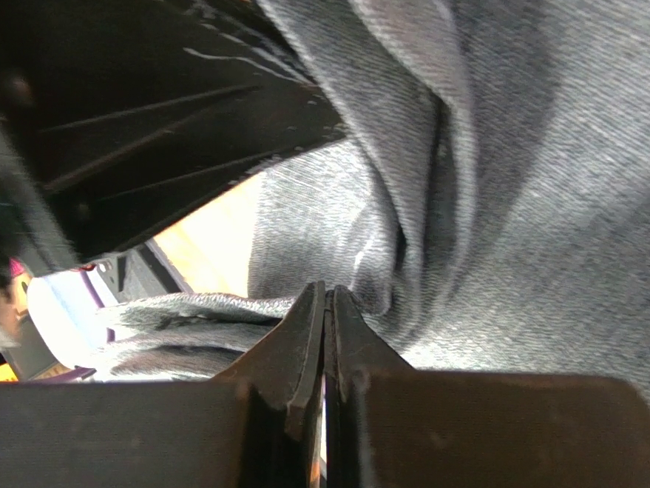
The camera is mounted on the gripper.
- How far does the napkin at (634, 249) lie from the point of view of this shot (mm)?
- About 99 millimetres
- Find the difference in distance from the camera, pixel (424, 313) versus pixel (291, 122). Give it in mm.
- About 29 millimetres
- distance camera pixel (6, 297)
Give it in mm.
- About 88 millimetres
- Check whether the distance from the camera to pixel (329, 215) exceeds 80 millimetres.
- Yes
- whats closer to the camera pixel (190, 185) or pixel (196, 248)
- Pixel (190, 185)
